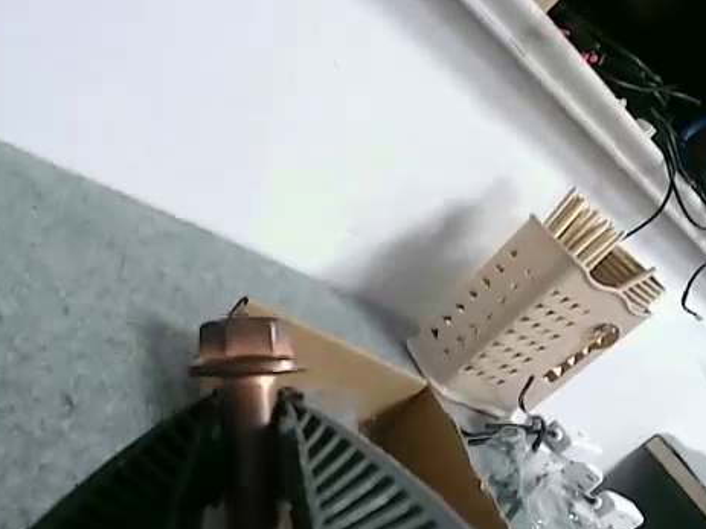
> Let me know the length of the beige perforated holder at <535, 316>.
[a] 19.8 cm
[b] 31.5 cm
a
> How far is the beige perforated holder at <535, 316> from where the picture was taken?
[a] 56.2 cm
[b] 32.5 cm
a
